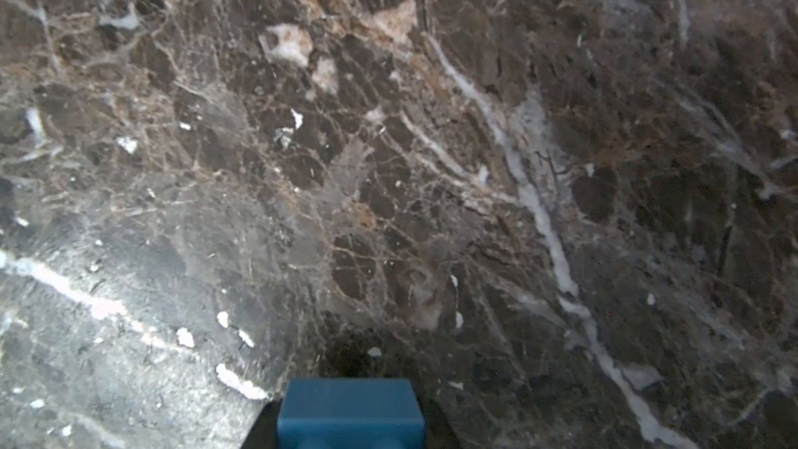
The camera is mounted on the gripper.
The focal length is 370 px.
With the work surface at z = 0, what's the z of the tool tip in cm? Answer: 2.5
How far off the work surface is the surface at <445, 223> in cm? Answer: 0.0
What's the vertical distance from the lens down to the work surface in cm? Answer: 12.0
